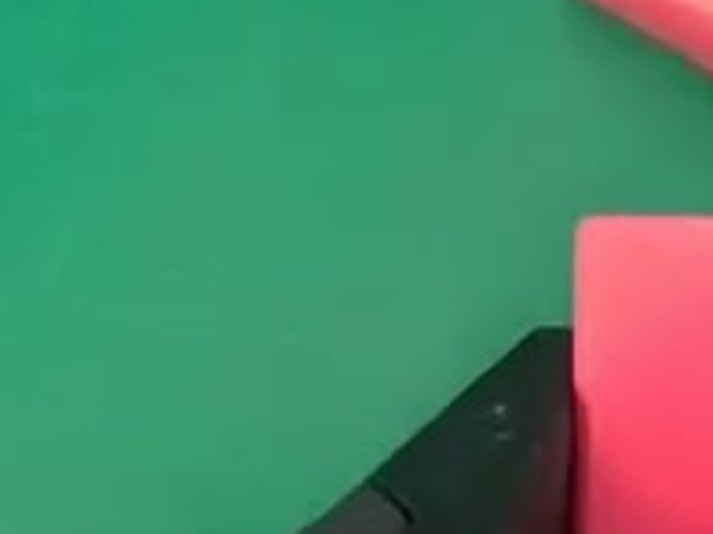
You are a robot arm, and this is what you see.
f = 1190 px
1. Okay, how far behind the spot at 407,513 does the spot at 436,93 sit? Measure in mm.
73 millimeters.
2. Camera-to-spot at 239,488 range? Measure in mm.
140 millimeters.
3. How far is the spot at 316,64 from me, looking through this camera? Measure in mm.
148 millimeters.
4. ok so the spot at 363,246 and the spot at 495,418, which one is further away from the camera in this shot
The spot at 363,246.
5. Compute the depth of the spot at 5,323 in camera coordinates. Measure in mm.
148 millimeters.
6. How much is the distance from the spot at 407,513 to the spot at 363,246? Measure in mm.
73 millimeters.
